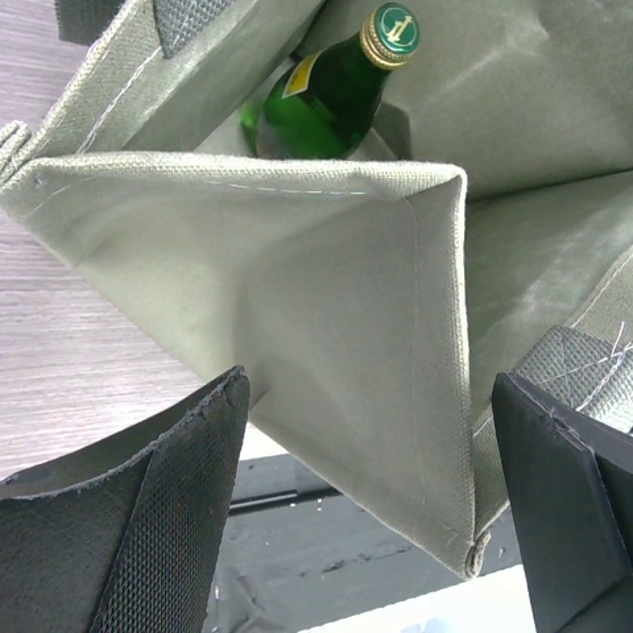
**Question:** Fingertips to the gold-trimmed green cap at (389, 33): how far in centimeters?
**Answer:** 18.3 cm

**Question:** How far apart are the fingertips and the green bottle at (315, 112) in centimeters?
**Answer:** 21.6 cm

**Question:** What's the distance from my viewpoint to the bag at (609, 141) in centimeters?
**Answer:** 27.8 cm

